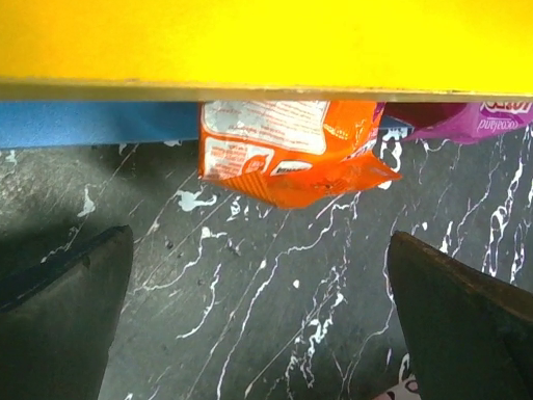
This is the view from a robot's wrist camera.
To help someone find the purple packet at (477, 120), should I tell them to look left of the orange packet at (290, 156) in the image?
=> No
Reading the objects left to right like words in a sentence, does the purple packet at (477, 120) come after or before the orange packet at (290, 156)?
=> After
